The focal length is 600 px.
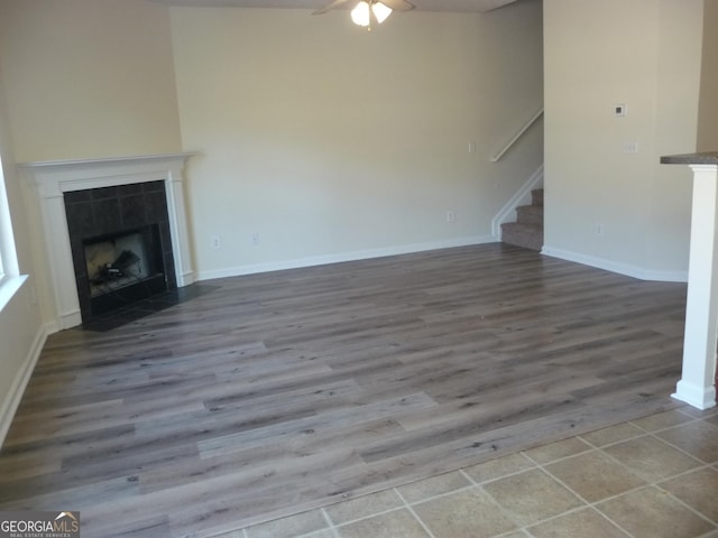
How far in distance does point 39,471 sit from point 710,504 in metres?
2.69

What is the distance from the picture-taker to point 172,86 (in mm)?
5469

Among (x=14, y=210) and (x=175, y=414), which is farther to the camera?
(x=14, y=210)

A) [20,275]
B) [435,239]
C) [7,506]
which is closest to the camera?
[7,506]

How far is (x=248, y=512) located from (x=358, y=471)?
19.0 inches

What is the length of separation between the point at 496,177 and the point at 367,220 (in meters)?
1.70

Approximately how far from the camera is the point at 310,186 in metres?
6.22

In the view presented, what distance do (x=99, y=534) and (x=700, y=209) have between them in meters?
2.84

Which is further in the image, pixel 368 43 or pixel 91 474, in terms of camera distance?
pixel 368 43

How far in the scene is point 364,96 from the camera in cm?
625

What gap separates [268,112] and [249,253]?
1.43 meters

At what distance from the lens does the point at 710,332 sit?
2820 mm

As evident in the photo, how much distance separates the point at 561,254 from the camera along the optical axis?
611 centimetres

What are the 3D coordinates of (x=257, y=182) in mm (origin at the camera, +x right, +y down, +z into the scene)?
(-1022, -875, 6008)

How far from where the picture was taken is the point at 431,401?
10.1 ft

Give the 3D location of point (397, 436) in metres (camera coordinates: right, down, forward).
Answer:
(0.18, 0.77, 2.74)

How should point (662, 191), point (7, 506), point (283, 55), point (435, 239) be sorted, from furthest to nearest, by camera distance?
1. point (435, 239)
2. point (283, 55)
3. point (662, 191)
4. point (7, 506)

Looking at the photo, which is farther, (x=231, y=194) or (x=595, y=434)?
(x=231, y=194)

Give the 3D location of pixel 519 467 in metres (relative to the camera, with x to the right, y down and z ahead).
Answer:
(0.66, 0.82, 2.45)

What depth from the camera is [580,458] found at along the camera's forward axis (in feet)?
8.16

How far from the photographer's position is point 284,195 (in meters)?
6.14

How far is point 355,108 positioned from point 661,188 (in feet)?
9.94

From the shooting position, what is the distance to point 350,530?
2.12 meters
